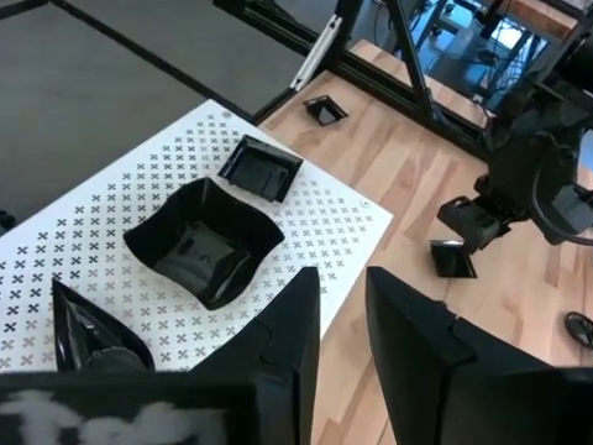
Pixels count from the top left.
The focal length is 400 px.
Prompt: Work out how far pixel column 370, row 182 is from the camera's viewpoint.
1: 30.9 cm
2: 64.8 cm
3: 14.7 cm
4: 135.9 cm
Response: 2

Prompt: depth of pixel column 240, row 178
1: 304.9 cm
2: 73.8 cm
3: 150.0 cm
4: 36.3 cm
Response: 4

Prompt: Find the distance between pixel column 587, row 224 and the camera.
1: 6.3 cm
2: 20.9 cm
3: 38.3 cm
4: 11.4 cm
Response: 3

Prompt: What distance separates pixel column 63, row 262 from pixel column 370, row 182?
1: 46.7 cm
2: 260.0 cm
3: 82.7 cm
4: 146.7 cm
Response: 1

Prompt: how much behind pixel column 533, row 272 is pixel column 6, row 50
1: 639.1 cm
2: 126.0 cm
3: 216.5 cm
4: 372.0 cm
Response: 2

Prompt: Pixel column 63, row 262: less than 20 cm from camera?
1: No
2: Yes
Response: 1

Prompt: Give me the range from the camera to pixel column 250, row 85.
1: 56.7 cm
2: 111.0 cm
3: 217.3 cm
Response: 3

